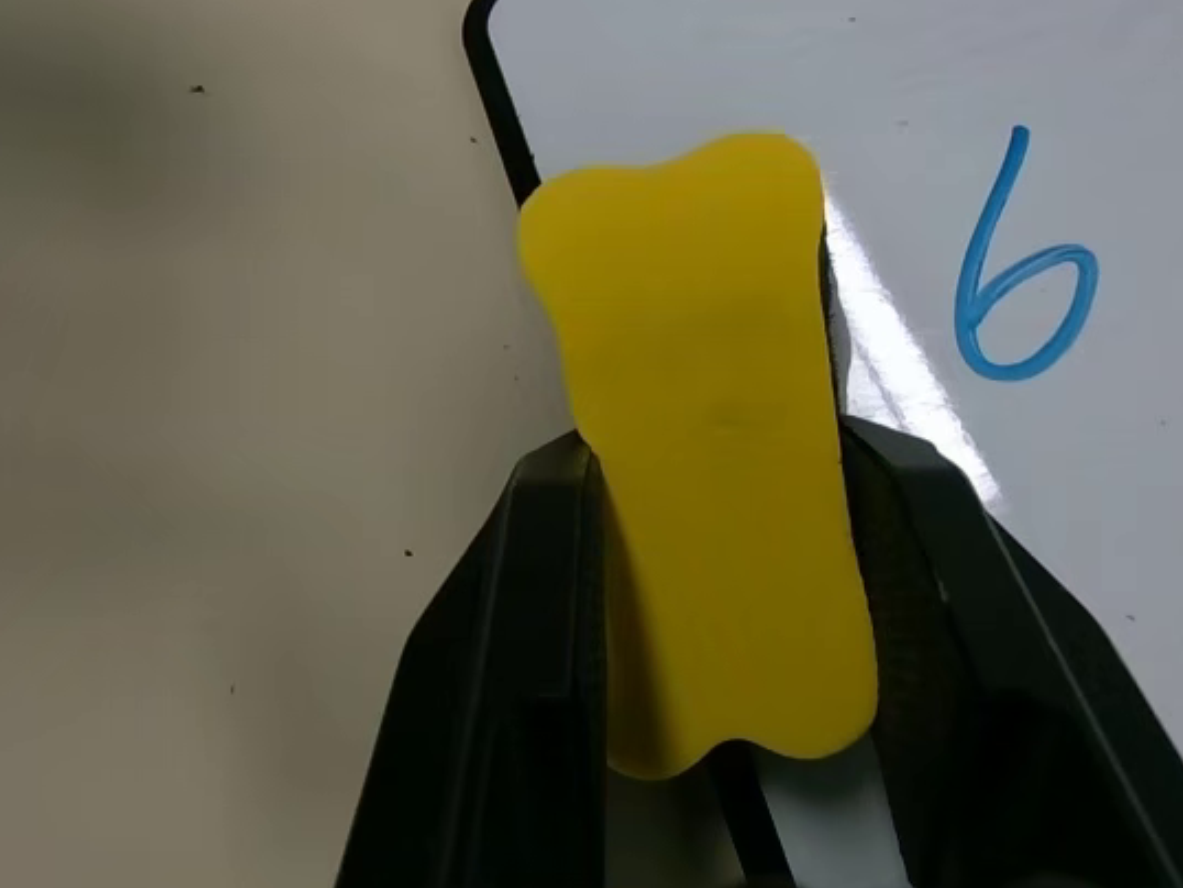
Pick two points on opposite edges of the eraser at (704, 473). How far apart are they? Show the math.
Actual size ≈ 6.0 cm
Edges: (663, 164), (741, 739)
Apparent size = sqrt((741 - 663)^2 + (739 - 164)^2) = 580 px
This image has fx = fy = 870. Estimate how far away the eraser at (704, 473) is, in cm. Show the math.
Depth = focal length * actual size / apparent size = 870 * 6.0 / 580 = 9.0 cm
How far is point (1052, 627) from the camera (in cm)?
6.5
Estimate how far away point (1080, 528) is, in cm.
9.9
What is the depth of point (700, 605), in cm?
8.5
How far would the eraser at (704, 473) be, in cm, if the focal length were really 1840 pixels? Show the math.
Depth = focal length * actual size / apparent size = 1840 * 6.0 / 580 = 19.0 cm
